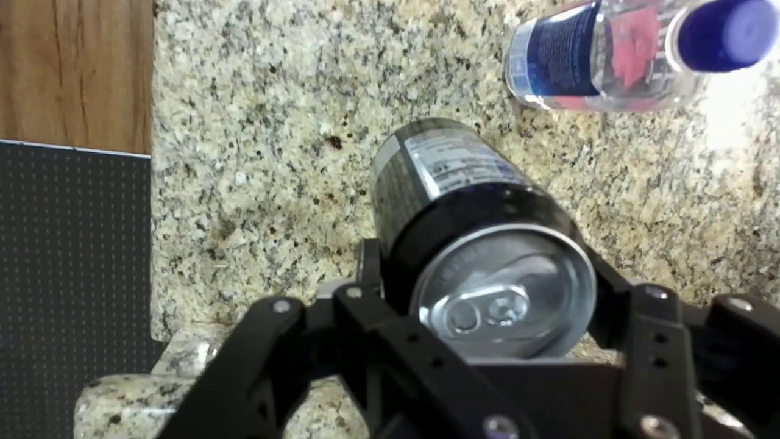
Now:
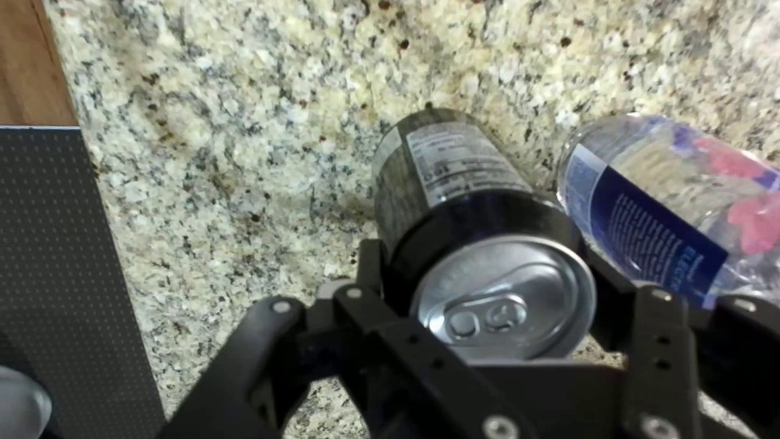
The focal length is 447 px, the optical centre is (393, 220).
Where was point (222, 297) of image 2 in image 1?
[230, 143]
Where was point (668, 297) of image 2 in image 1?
on the gripper
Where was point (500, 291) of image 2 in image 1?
moved
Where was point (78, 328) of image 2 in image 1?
[12, 364]
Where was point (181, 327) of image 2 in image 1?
[190, 169]
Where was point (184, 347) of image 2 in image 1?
[188, 192]
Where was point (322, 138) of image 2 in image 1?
[330, 9]
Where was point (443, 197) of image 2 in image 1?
moved
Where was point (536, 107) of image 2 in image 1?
[485, 7]
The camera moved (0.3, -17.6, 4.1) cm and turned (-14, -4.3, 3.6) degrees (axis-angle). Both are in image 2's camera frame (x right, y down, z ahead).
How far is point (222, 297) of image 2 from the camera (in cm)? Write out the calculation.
Match in image 1: (230, 143)
Lens distortion: small
Corrected for the turn = (230, 143) rotated by (14, 4.3, -3.6) degrees = (249, 37)
Shift in y = 37 - 297 = -260 px
Pixels from centre = 37 - 220 = -183 px
Depth = (focal length × move down - pixels from centre × move ahead) / shift = (447 × (-17.6) - (-183) × 4.1) / (-260) = (-7867.2 - (-750.3)) / (-260) = -7116.9 / (-260) = 27.4 cm
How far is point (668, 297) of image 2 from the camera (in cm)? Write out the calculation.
Match in image 1: it moves with the camera, so can't triangulate
Estimated depth ≈ 12.0 cm
